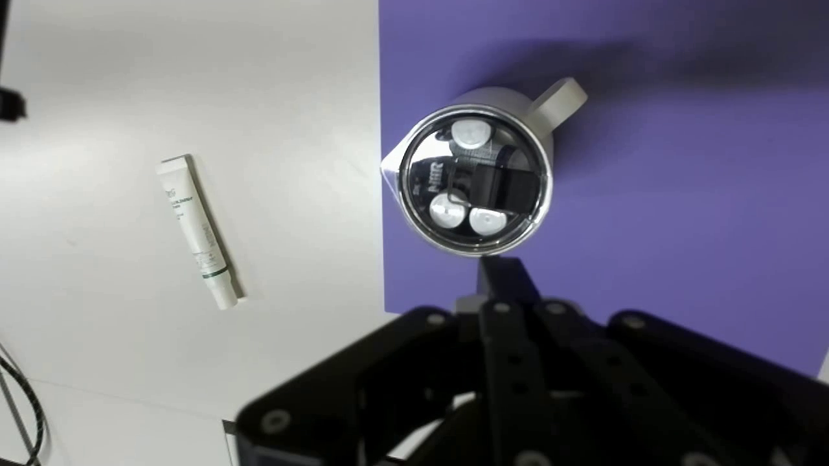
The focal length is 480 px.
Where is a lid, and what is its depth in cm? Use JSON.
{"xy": [473, 175], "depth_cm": 25.6}
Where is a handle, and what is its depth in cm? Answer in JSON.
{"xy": [562, 99], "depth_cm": 24.3}
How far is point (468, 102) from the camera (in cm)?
25.7
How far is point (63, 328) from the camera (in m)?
0.548
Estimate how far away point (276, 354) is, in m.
0.477
